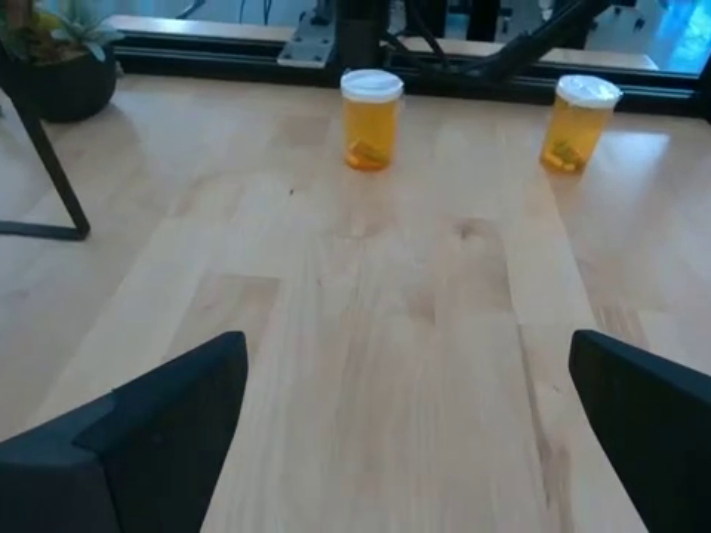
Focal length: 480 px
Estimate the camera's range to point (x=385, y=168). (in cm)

39.1 cm from the camera.

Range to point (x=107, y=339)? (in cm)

About 25.8 cm.

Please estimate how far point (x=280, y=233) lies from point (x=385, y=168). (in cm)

Estimated: 11.4 cm.

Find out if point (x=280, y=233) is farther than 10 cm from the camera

yes

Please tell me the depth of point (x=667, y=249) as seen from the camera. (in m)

Estimated at 0.324 m.

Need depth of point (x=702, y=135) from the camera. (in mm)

I'd estimate 449 mm.

